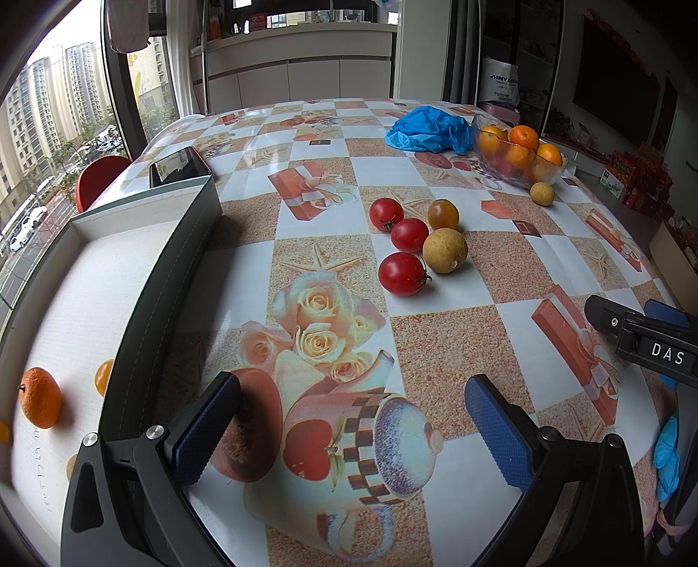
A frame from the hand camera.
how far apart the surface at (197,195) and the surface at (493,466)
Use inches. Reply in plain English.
About 8.9 inches.

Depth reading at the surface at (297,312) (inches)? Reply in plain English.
The depth is 5.4 inches.

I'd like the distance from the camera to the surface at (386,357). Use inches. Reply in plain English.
The camera is 4.9 inches from the surface at (386,357).

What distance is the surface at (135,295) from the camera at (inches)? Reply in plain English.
About 5.5 inches from the camera.

